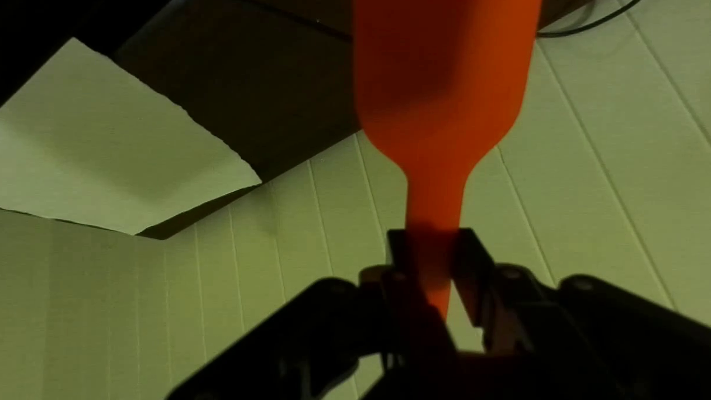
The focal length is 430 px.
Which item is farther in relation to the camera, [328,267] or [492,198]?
[328,267]

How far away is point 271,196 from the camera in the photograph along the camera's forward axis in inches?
25.46

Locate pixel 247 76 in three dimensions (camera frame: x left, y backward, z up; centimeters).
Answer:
(11.0, -43.8, 12.6)

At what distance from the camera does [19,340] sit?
79.6cm

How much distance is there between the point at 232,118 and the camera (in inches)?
19.44

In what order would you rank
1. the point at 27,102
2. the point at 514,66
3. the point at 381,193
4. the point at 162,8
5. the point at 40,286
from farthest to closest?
the point at 40,286, the point at 381,193, the point at 27,102, the point at 162,8, the point at 514,66

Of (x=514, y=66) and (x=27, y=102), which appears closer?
(x=514, y=66)

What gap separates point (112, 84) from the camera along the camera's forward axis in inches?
16.07

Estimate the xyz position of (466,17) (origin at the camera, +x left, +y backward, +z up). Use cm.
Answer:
(-3.0, -11.8, 5.0)

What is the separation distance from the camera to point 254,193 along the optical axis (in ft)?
2.19

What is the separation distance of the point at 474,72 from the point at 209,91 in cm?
37.8

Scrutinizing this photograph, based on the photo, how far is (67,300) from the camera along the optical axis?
0.85m

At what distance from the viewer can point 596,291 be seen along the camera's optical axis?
0.12 metres

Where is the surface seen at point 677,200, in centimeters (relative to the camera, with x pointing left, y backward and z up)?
(-29.5, -39.4, -0.1)

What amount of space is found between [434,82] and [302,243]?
48.7 centimetres

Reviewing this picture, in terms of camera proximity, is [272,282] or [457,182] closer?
[457,182]

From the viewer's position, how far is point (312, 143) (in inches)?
22.86

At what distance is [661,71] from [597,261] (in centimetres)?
20.2

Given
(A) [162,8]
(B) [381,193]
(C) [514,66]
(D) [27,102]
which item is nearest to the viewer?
(C) [514,66]

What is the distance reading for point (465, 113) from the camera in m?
0.13

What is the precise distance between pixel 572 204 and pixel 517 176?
6.3 cm

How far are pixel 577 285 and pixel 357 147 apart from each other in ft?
1.58

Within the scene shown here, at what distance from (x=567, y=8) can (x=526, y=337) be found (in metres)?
0.49
